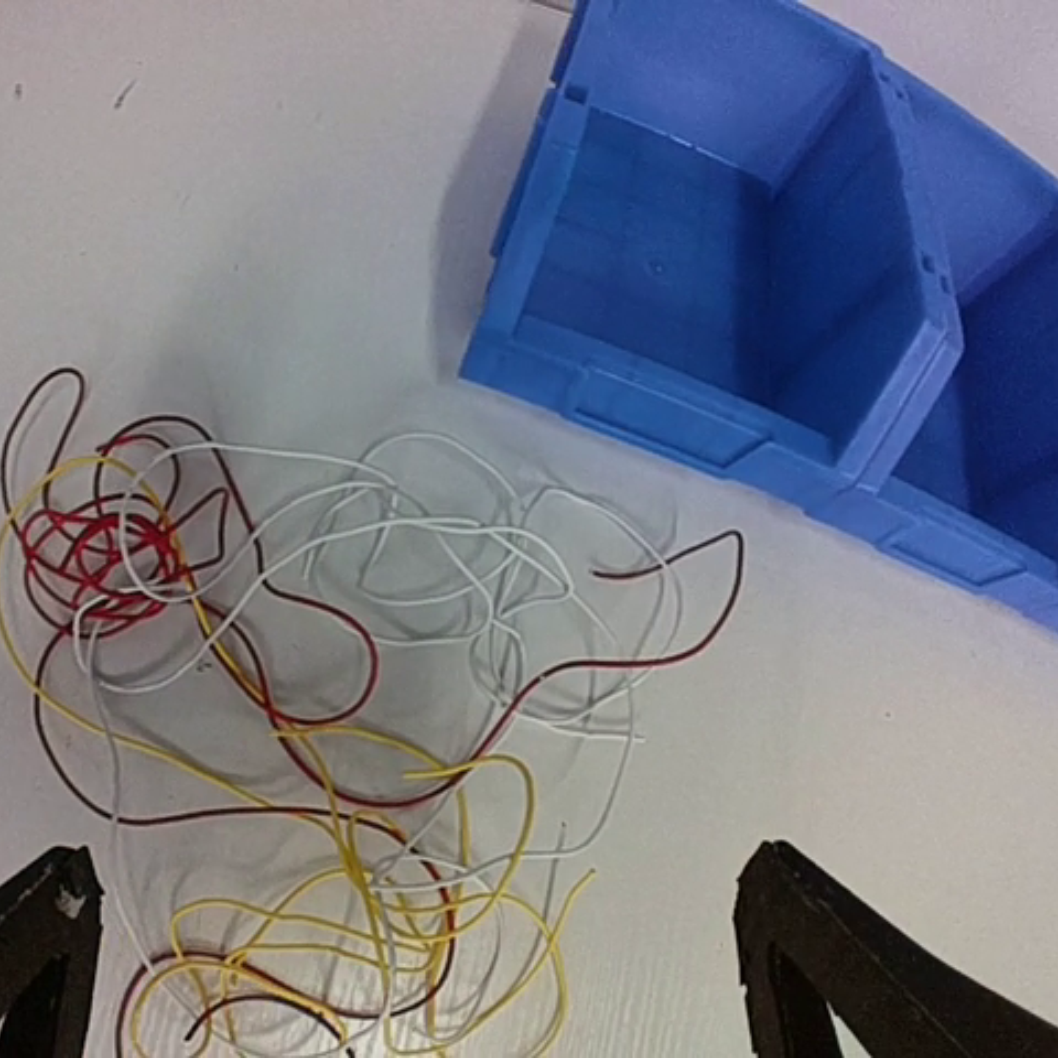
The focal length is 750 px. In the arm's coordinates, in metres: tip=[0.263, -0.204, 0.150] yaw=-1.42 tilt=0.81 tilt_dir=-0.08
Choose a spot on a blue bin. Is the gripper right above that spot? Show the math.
Blue bin: pixel (721, 292)
Spot straight below the gripper: (313, 829)
Offset right in the image ≈ 0.186 m
Offset up in the image ≈ 0.237 m
Image right, in the arm's axes = (cos(yaw), sin(yaw)) = (cos(-1.42), sin(-1.42)) = (0.150, -0.989)
Image up, in the arm's axes = (-sin(yaw), cos(yaw)) = (0.989, 0.150)
Move = offset right × image right + offset up × image up = 0.186 × (0.150, -0.989) + 0.237 × (0.989, 0.150) = (0.262, -0.148) m
Target = tip + move = (0.263, -0.204) + (0.262, -0.148) = (0.525, -0.352) m
Length of the move = √(0.262² + (-0.148)²) = 0.301 m
Lined up (within 0.02 m)? 0.301 ≥ 0.02, so no
